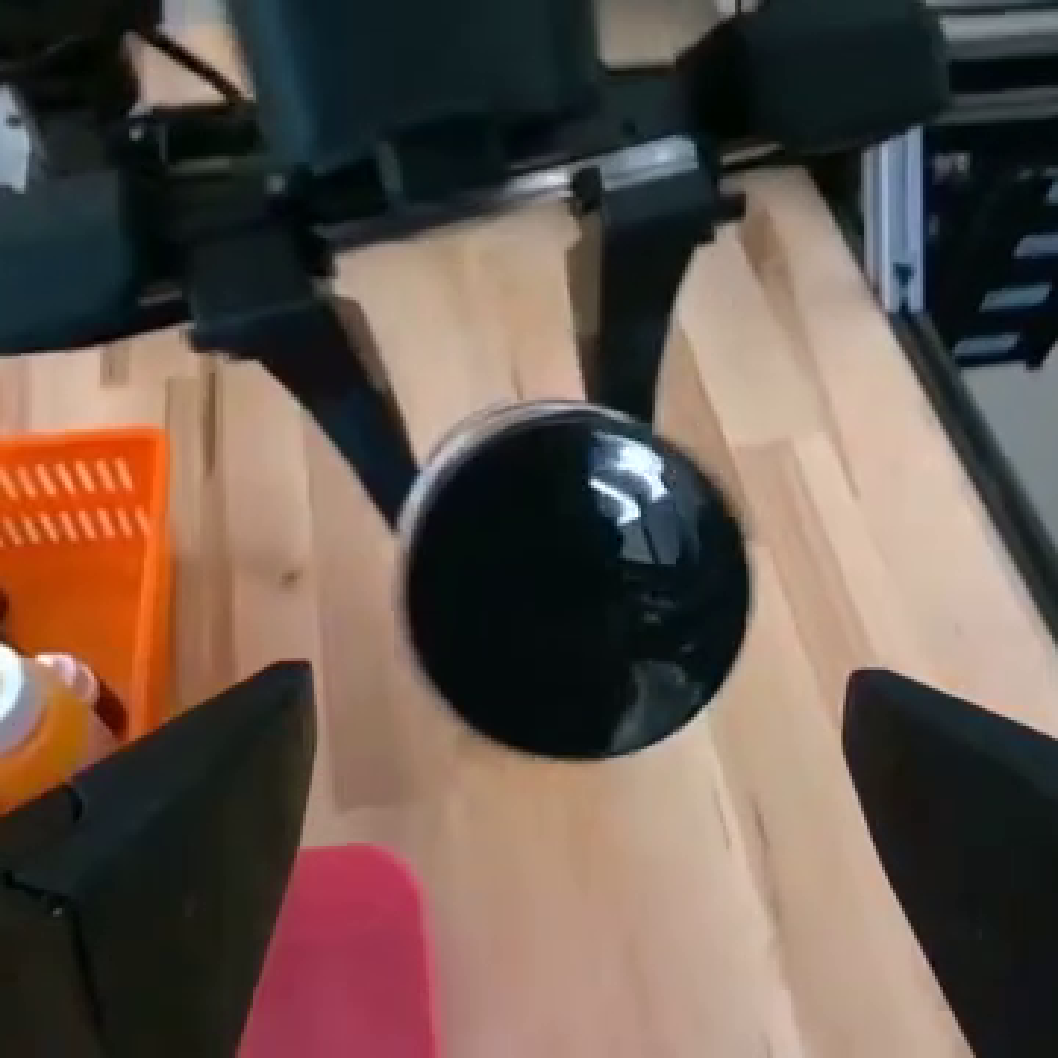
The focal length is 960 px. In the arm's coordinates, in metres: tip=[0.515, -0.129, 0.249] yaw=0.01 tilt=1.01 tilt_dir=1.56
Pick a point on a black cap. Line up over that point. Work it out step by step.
Black cap: at (580, 589)
Where the gripper would land: (576, 737)
Error right in the image ~ 0.000 m
Error up in the image ~ 0.014 m
Image right, in the arm's axes = (cos(yaw), sin(yaw)) = (cos(0.01), sin(0.01)) = (1.000, 0.010)
Image up, in the arm's axes = (-sin(yaw), cos(yaw)) = (-0.010, 1.000)
Move = error right * image right + error up * image up = 0.000 * (1.000, 0.010) + 0.014 * (-0.010, 1.000) = (0.000, 0.014) m
Target = tip + move = (0.515, -0.129) + (0.000, 0.014) = (0.515, -0.115) m
Length of the move = sqrt(0.000**2 + 0.014**2) = 0.014 m
Lined up to begin with (within 0.02 m)? 0.014 < 0.02, so yes
